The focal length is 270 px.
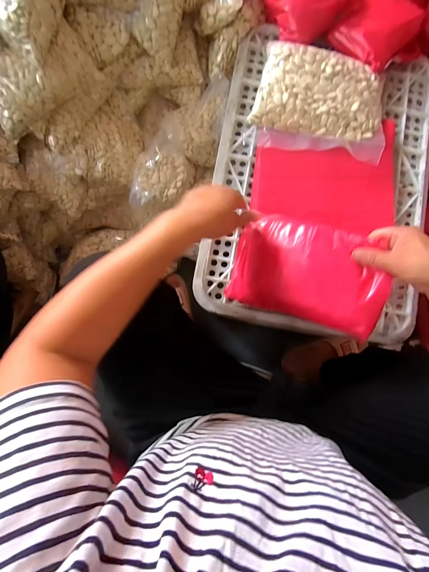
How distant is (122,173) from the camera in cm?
63.3

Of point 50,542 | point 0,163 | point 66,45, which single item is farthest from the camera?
point 0,163

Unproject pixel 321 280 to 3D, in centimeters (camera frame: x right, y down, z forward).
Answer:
(15.4, -0.8, 38.7)

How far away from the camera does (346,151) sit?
18.56 inches

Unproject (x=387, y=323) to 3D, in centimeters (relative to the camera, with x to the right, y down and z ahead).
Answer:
(31.6, 6.8, 49.5)

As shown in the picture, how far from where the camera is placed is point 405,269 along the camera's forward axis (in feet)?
1.12

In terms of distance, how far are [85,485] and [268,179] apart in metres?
0.49

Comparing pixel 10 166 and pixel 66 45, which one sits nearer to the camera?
pixel 66 45

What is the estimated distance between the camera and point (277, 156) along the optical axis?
0.49 meters

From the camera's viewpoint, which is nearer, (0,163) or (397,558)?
(397,558)

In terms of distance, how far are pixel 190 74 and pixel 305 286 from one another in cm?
53.0

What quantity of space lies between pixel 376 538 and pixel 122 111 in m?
0.79

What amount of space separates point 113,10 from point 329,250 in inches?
23.57

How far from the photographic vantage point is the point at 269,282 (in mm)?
423

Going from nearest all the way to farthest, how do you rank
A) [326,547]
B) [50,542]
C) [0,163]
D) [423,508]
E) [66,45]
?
[50,542]
[326,547]
[423,508]
[66,45]
[0,163]

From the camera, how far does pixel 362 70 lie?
19.77 inches

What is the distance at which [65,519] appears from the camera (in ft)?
0.54

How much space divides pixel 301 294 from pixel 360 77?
432 mm

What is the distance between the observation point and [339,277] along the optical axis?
14.93 inches

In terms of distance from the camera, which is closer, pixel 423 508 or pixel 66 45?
pixel 423 508

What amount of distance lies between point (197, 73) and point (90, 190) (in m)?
0.36

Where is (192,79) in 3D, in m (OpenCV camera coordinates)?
(-0.049, -0.452, 0.591)

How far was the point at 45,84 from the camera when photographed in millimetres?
517
